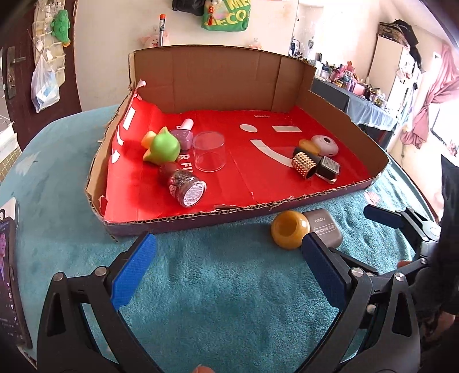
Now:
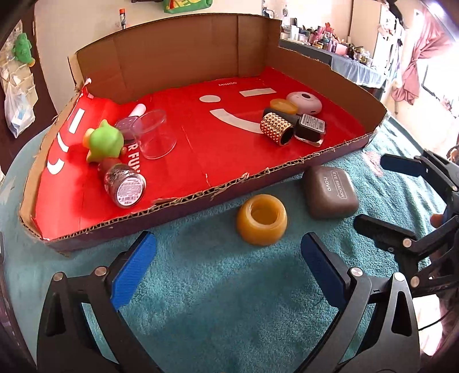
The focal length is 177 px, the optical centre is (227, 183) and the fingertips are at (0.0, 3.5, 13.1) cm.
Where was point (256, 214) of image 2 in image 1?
[287, 226]
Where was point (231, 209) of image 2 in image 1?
[268, 220]
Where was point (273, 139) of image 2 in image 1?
[300, 173]
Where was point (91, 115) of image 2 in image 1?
[141, 117]
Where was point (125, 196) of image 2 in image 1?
[189, 198]
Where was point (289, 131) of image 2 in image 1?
[313, 169]
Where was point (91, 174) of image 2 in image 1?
[145, 171]
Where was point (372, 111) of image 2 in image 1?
[376, 159]
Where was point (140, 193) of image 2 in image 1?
[199, 198]
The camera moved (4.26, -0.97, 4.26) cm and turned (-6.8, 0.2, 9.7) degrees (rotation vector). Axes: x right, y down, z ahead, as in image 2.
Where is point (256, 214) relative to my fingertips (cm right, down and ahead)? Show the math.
Match in image 1: (287, 226)
Lens distortion: too large to triangulate
Estimated depth: about 12.0 cm
Right of the camera = (x - centre x) * depth / focal length = (256 - 227) * 12.0 / 177 = 2.0 cm
Down from the camera = (y - centre y) * depth / focal length = (214 - 183) * 12.0 / 177 = 2.1 cm
Offset = (right, down, depth) - fingertips = (2.0, 2.1, 12.0) - (0.0, 3.5, 13.1) = (2.0, -1.4, -1.1) cm
Between the fingers? maybe
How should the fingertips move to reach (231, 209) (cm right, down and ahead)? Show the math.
Match in image 1: (268, 220)
Lens distortion: small
Without the rotation = (268, 220) rotated by (6.8, -0.2, -9.7) degrees = (271, 191)
Parallax in x = 271 - 231 = 40 px
Pixels from centre = 271 - 227 = 44 px
Depth = (focal length * move right - pixels from centre * move ahead) / parallax = (177 * 4.26 - 44 * 4.26) / 40 = (754.02 - 187.44) / 40 = 566.58 / 40 = 14.2 cm
Right of the camera = (x - centre x) * depth / focal length = (231 - 227) * 14.2 / 177 = 0.3 cm
Down from the camera = (y - centre y) * depth / focal length = (209 - 183) * 14.2 / 177 = 2.1 cm
Offset = (right, down, depth) - fingertips = (0.3, 2.1, 14.2) - (0.0, 3.5, 13.1) = (0.3, -1.4, 1.1) cm
Between the fingers? maybe
